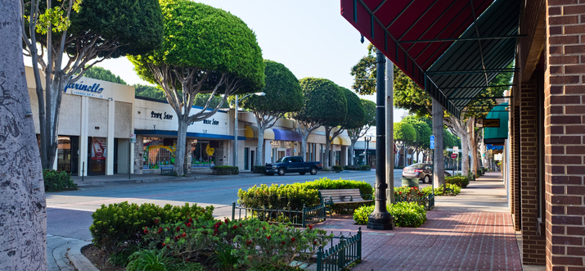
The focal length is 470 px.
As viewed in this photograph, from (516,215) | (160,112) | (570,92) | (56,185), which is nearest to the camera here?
(570,92)

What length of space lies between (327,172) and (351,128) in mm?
9197

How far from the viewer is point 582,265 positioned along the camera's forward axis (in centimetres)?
303

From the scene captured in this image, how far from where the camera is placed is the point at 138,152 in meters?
34.3

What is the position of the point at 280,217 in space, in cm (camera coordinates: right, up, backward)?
(-30, -200, -1142)

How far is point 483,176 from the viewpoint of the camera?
47531 mm

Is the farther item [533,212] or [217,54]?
[217,54]

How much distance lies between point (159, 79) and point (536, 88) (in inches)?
1078

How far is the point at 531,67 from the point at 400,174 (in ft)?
142

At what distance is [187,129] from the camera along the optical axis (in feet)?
127

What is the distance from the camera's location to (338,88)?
51562 millimetres

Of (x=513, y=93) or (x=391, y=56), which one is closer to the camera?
(x=391, y=56)

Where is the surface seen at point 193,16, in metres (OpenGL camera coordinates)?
(-6.25, 7.49, -29.45)

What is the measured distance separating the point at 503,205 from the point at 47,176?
1851cm

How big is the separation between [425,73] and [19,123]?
22.6ft

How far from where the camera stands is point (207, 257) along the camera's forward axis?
6.73 m

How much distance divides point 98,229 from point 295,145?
52.1m

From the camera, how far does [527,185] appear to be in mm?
7145

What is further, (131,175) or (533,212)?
(131,175)

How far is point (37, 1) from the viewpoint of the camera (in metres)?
18.0

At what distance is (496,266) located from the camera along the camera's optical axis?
22.9 feet

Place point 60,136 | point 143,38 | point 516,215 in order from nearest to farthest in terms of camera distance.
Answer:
1. point 516,215
2. point 143,38
3. point 60,136

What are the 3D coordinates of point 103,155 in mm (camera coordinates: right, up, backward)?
(-12844, -1390, -31688)
